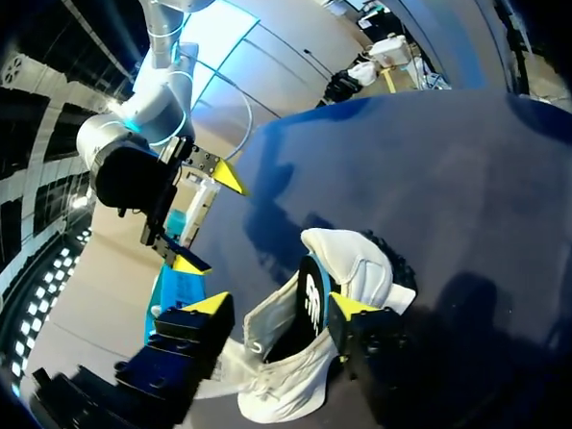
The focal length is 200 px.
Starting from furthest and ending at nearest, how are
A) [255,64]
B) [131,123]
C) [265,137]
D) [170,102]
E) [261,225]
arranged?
[255,64] > [265,137] > [261,225] > [170,102] > [131,123]

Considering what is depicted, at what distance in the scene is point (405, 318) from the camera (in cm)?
15.9

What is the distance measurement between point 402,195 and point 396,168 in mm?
45

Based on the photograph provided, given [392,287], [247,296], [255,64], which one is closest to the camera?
[392,287]

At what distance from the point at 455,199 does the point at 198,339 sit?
250 mm

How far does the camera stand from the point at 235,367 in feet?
0.514

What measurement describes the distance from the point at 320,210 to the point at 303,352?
9.35 inches

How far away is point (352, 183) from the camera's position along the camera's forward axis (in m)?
0.302

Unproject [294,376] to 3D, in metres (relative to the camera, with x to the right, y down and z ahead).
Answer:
(0.008, 0.137, 0.132)

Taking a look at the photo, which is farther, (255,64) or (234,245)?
(255,64)

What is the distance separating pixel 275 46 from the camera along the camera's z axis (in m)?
1.638

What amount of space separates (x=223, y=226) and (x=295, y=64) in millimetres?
2082

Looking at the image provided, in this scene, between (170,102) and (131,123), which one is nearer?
(131,123)

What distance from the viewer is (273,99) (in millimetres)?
1914

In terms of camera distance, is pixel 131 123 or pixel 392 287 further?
pixel 131 123

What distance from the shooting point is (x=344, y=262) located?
0.132 meters

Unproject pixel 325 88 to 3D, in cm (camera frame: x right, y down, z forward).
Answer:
(47.9, -151.1, 206.3)

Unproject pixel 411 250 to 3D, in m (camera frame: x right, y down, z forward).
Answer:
(0.136, 0.038, 0.187)

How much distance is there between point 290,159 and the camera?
50.2 centimetres

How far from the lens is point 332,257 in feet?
0.432

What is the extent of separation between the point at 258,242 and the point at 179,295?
28.1 cm

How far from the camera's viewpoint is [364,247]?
0.481 feet

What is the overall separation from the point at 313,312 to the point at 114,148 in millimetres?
235
